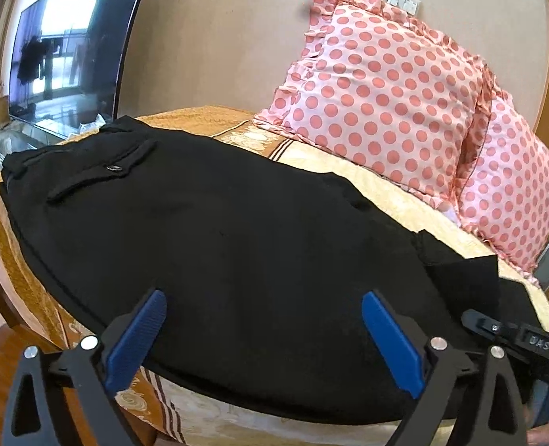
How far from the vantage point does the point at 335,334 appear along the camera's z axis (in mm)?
117

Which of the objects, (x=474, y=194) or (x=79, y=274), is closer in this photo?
(x=79, y=274)

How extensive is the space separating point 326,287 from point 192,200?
0.354 ft

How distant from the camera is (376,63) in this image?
39.6 centimetres

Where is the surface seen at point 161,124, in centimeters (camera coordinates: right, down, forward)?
(-17.7, -15.7, 33.6)

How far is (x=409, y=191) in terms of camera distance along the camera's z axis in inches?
18.04

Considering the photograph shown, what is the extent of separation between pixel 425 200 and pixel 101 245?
53.2 centimetres

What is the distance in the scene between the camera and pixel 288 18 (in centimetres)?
46.3

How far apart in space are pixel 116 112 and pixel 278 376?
0.752 m

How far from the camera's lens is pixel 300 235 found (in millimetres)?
171

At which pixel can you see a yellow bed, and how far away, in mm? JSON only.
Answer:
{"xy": [405, 209], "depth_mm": 361}

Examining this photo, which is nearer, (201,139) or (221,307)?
(221,307)

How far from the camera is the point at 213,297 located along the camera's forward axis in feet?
0.367

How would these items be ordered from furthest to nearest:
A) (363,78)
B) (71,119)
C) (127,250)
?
(71,119) > (363,78) > (127,250)

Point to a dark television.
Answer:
(64,46)

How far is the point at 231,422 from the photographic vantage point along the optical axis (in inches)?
4.14

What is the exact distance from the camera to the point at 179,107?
0.643 m

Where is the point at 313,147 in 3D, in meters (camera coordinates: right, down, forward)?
(0.079, -0.152, 0.469)

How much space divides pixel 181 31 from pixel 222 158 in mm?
638
